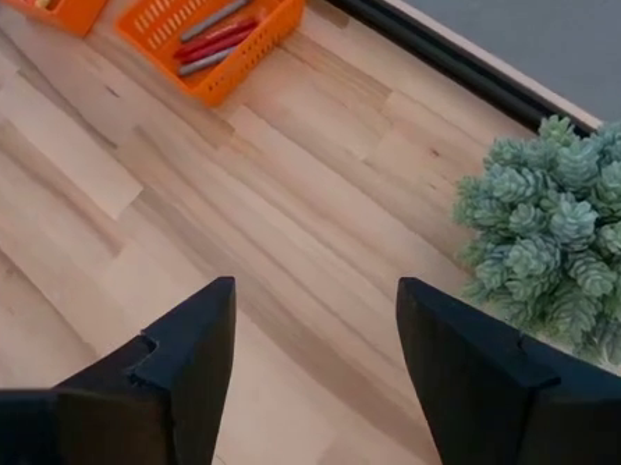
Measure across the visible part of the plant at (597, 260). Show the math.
Real size ≈ 12.1 cm
Edges: (584, 137), (609, 360)
Apparent size = √((609 − 584)² + (360 − 137)²) = 224 px
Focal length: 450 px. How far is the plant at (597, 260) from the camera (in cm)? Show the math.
Distance from the camera = focal length × real size ÷ apparent size = 450 × 12.1 ÷ 224 = 24.3 cm
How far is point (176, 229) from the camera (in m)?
0.408
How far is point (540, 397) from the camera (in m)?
0.059
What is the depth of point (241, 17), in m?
0.447
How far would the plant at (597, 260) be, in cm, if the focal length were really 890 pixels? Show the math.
Distance from the camera = focal length × real size ÷ apparent size = 890 × 12.1 ÷ 224 = 48.1 cm
